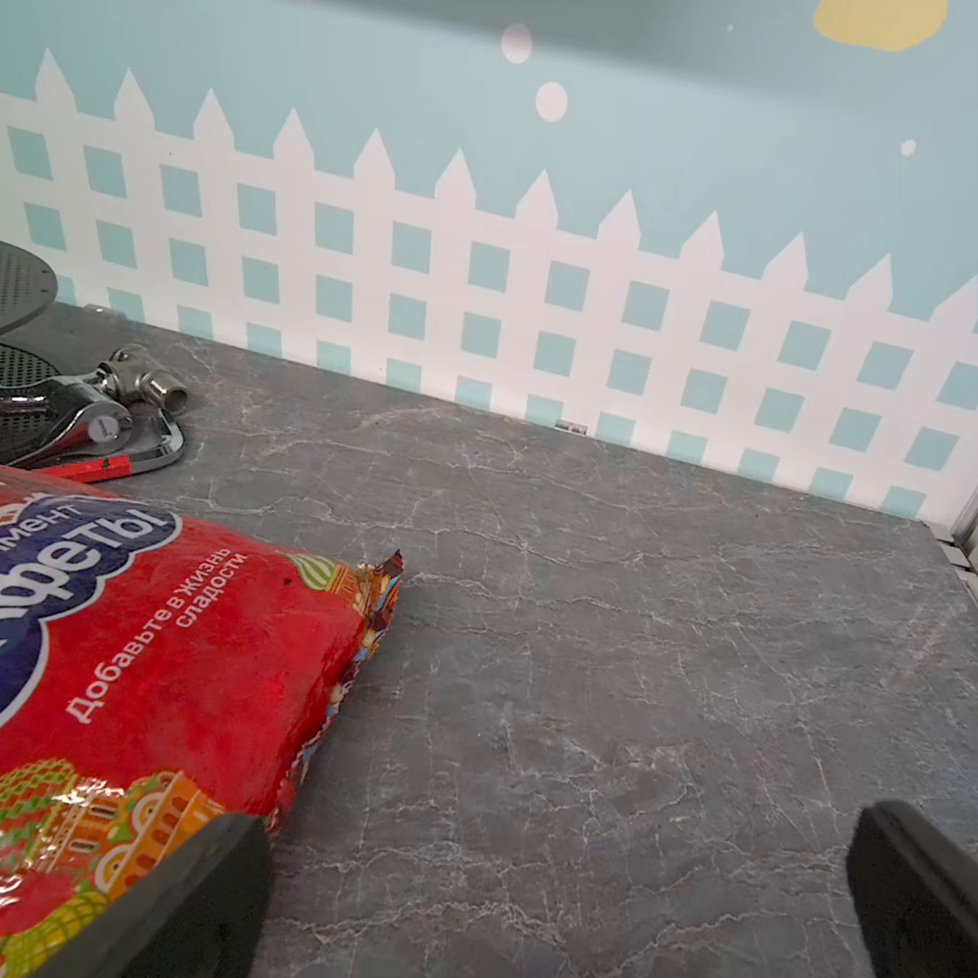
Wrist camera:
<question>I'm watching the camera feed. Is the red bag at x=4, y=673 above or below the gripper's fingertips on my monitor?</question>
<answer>above</answer>
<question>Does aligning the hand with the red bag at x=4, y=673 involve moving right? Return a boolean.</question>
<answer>false</answer>
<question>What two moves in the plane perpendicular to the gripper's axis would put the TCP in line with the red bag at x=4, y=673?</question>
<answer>6.1 inches to the left / 1.1 inches down</answer>
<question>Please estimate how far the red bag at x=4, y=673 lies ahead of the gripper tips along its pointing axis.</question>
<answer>approximately 2.8 inches</answer>
